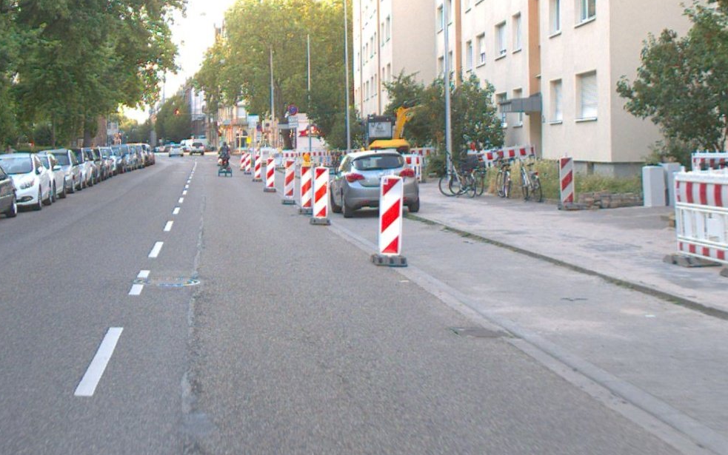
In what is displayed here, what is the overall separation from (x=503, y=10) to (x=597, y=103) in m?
14.4

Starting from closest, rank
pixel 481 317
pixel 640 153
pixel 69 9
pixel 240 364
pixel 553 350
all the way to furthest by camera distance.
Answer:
pixel 240 364 → pixel 553 350 → pixel 481 317 → pixel 640 153 → pixel 69 9

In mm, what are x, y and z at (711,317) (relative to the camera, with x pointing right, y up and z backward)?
(3092, -752, -11164)

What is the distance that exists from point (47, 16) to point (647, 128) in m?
31.7

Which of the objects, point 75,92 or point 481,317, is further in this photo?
point 75,92

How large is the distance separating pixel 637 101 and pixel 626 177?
8.30 feet

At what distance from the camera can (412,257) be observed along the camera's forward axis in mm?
17486

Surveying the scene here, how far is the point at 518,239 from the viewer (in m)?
19.3

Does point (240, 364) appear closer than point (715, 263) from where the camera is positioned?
Yes

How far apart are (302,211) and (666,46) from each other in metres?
9.53

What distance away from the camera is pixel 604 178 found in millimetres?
31602

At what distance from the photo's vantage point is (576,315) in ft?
37.7

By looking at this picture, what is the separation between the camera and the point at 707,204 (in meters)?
14.8

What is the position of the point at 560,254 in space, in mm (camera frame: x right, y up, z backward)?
(2635, -345, -16542)

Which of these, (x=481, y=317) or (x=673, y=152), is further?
(x=673, y=152)

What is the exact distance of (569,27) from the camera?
37955 mm

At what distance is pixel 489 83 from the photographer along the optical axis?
47720 mm

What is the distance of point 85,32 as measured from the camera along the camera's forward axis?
58032mm

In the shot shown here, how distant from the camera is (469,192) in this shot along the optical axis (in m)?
34.5

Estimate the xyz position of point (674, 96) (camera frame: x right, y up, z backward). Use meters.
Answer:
(6.92, 2.82, -27.56)

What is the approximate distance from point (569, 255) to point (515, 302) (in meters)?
4.22

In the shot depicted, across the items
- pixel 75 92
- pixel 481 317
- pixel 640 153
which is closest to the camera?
pixel 481 317

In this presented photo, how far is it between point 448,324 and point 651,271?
14.1ft
